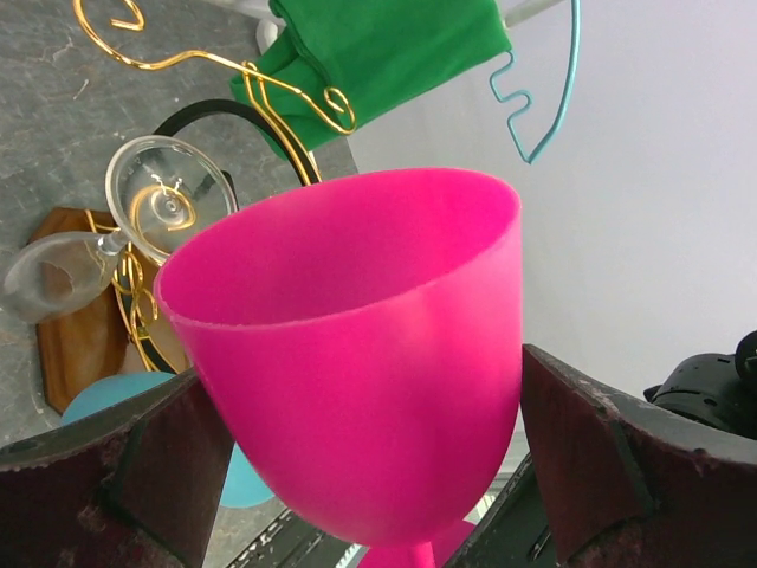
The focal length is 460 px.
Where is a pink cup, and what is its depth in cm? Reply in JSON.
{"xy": [343, 314], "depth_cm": 7.6}
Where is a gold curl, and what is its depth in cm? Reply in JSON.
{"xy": [343, 107], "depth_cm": 51.6}
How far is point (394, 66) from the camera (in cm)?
48.3
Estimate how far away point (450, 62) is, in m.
0.47
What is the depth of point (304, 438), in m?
0.09
